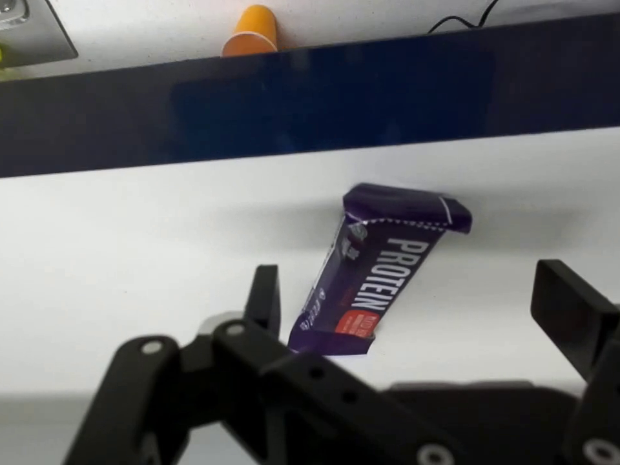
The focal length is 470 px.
the candy bar at pixel 378,271 further than 5 in from cam
yes
What is the depth value of the cupboard at pixel 94,258, in inches? Digits only.
9.1
What's the depth of the point at 136,329 in this frame, in inches? Digits only.
11.4
how far away is the candy bar at pixel 378,271 from the cupboard at pixel 94,258
Use inches. Digits only.
5.4
the depth at the point at 395,219, in inches? Digits only.
6.8
